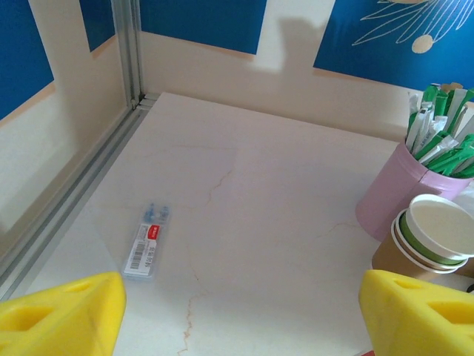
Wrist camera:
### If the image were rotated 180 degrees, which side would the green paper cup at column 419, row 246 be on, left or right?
Left.

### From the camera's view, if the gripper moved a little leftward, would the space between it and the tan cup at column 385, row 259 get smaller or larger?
Larger.

